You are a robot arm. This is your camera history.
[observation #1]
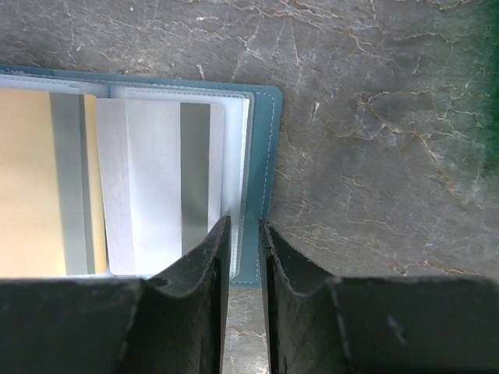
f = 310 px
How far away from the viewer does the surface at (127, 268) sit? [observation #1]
It's roughly 0.155 metres from the lens.
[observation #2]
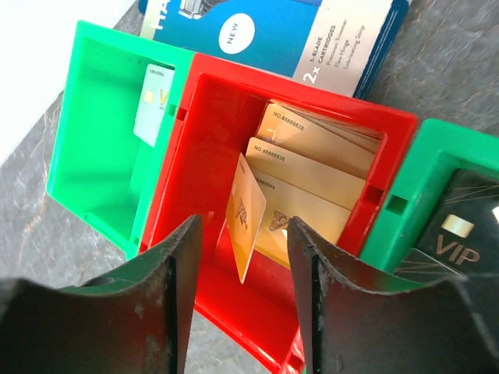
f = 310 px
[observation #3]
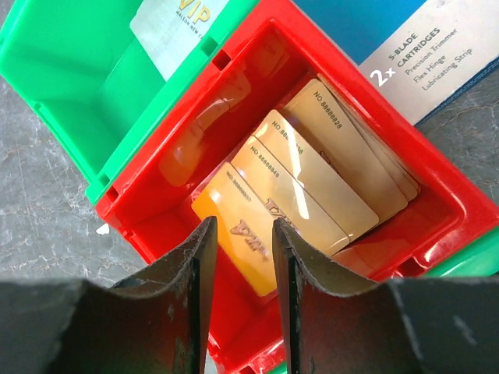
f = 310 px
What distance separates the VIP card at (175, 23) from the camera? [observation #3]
Approximately 0.199 metres.
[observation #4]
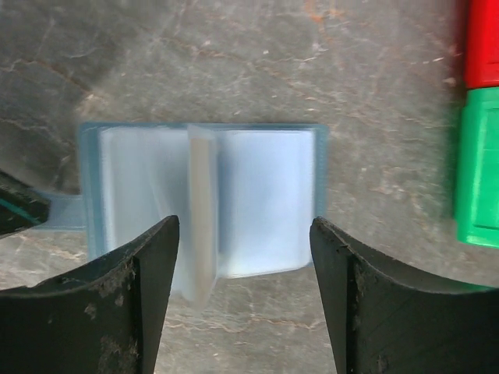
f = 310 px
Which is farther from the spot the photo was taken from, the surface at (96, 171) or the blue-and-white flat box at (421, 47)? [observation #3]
That's the surface at (96, 171).
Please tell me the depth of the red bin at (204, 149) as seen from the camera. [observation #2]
Roughly 0.196 metres.
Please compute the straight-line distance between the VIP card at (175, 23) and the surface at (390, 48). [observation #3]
Best guess: 0.133 metres.
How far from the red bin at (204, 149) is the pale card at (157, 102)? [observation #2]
My estimate is 0.096 metres.
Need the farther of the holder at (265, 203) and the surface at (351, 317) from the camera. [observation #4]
the holder at (265, 203)
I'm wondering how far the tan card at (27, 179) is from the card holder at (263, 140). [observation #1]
My estimate is 0.109 metres.
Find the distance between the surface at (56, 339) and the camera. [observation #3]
It's roughly 0.030 metres from the lens.
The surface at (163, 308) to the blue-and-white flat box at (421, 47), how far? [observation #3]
Approximately 0.160 metres.
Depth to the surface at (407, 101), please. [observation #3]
Depth: 0.148 metres.
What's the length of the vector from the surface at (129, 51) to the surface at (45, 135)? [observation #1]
That's roughly 0.052 metres.
